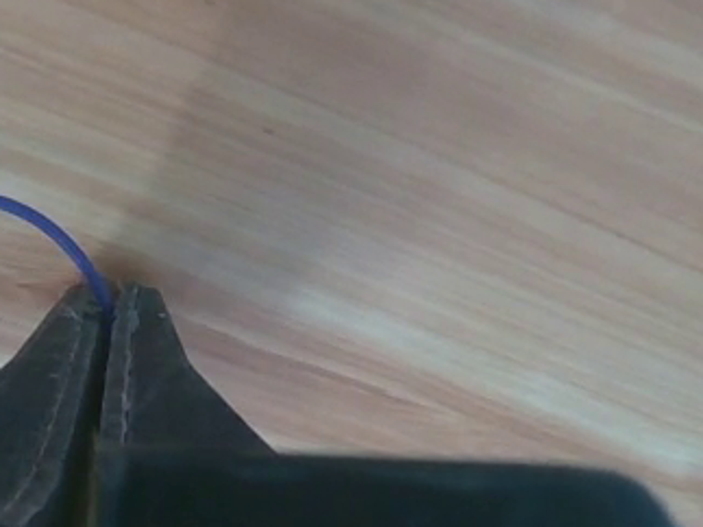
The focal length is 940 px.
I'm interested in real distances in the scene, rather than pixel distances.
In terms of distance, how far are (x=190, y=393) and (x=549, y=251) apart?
8.6cm

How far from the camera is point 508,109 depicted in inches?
5.83

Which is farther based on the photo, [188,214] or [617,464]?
[617,464]

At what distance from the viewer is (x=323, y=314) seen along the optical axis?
160 mm

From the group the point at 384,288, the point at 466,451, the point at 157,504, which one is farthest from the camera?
the point at 466,451

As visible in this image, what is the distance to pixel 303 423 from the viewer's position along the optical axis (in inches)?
6.78

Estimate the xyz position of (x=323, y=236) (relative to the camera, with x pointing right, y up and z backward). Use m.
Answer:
(-0.005, 0.004, -0.152)

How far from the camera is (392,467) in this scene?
35 millimetres

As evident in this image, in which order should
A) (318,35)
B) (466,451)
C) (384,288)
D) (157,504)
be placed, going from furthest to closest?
(466,451) → (384,288) → (318,35) → (157,504)

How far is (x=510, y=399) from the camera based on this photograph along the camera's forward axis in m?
0.181

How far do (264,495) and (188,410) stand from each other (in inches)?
2.34

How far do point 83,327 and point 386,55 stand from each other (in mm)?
59

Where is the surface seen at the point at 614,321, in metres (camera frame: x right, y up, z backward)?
(0.044, -0.010, -0.177)

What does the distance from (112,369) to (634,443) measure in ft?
0.404

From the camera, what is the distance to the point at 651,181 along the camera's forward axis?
6.41 inches

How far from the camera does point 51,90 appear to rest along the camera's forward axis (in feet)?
0.413

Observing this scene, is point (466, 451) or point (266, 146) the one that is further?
point (466, 451)

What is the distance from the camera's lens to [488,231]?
0.524 feet

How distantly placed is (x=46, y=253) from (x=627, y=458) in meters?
0.120

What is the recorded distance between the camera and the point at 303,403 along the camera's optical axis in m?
0.170

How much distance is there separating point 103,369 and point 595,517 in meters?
0.078

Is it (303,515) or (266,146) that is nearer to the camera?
(303,515)

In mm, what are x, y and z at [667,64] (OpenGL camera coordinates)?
(46, 30, -151)
